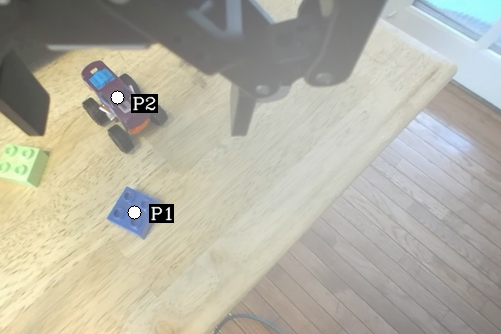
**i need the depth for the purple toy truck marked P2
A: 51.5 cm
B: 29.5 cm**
B

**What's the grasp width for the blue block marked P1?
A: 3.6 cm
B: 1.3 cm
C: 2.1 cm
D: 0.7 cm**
A

